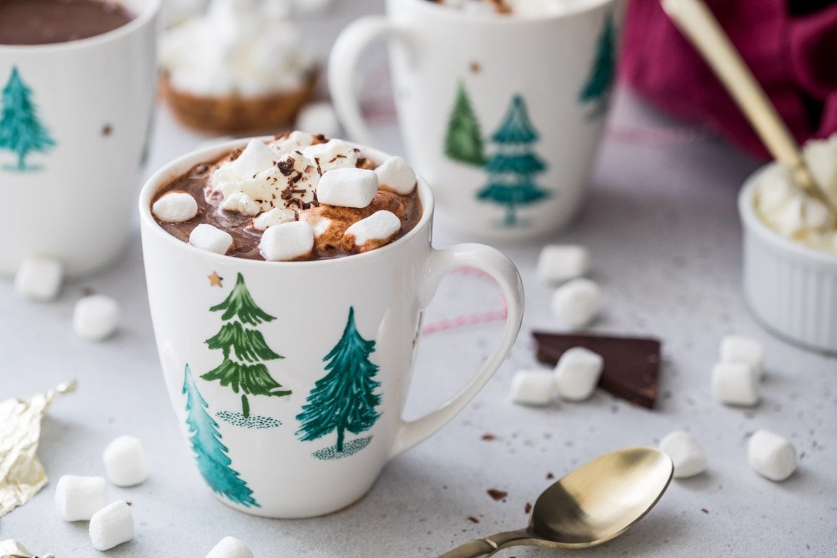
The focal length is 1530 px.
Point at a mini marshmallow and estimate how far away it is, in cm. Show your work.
Pixel: (347, 187)
Edges: (317, 191), (376, 185)
Span in pixels = √((376 − 317)² + (191 − 185)²) = 59 px
Physical span ≈ 1.7 cm
Distance = focal length × physical span / span in pixels = 1530 × 1.7 / 59 = 44.1 cm
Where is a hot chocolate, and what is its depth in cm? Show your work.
Pixel: (289, 197)
Edges: (151, 206), (418, 197)
Span in pixels = √((418 − 151)² + (206 − 197)²) = 267 px
Physical span ≈ 7.6 cm
Distance = focal length × physical span / span in pixels = 1530 × 7.6 / 267 = 43.6 cm
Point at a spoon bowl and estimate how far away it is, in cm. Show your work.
Pixel: (602, 498)
Edges: (533, 533), (670, 461)
Span in pixels = √((670 − 533)² + (533 − 461)²) = 155 px
Physical span ≈ 4.7 cm
Distance = focal length × physical span / span in pixels = 1530 × 4.7 / 155 = 46.4 cm
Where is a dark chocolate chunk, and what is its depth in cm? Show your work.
Pixel: (618, 361)
Edges: (532, 333), (658, 378)
Span in pixels = √((658 − 532)² + (378 − 333)²) = 134 px
Physical span ≈ 4.6 cm
Distance = focal length × physical span / span in pixels = 1530 × 4.6 / 134 = 52.5 cm
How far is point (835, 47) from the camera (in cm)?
59.7
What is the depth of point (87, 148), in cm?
54.7
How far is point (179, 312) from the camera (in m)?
0.429
